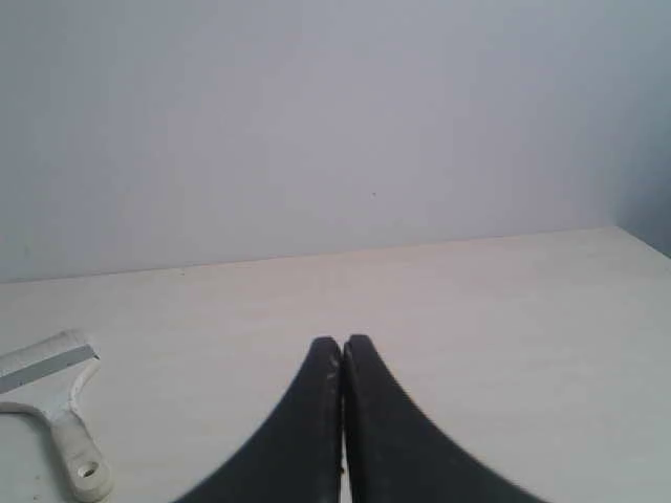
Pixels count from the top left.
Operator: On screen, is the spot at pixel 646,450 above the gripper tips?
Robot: no
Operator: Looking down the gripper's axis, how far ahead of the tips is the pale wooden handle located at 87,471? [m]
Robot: 0.199 m
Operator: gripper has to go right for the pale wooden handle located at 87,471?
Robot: no
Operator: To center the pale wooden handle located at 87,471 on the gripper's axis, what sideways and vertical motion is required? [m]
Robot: 0.180 m to the left and 0.225 m down
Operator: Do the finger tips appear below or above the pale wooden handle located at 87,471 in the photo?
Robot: above
